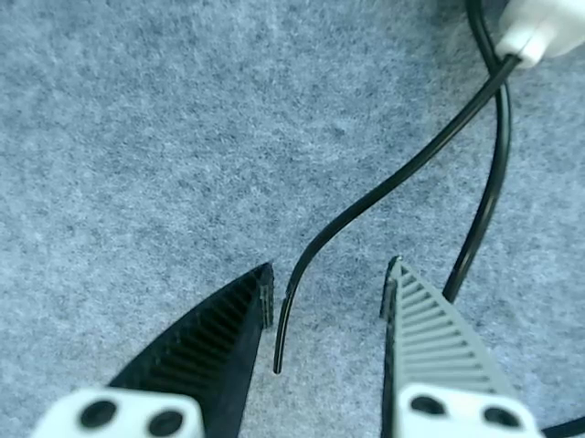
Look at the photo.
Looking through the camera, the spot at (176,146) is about 5.6 inches away.
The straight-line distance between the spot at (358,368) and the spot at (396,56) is 4.6 inches.
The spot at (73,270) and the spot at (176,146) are 2.8 inches apart.
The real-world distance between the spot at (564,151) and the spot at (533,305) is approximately 2.2 inches.
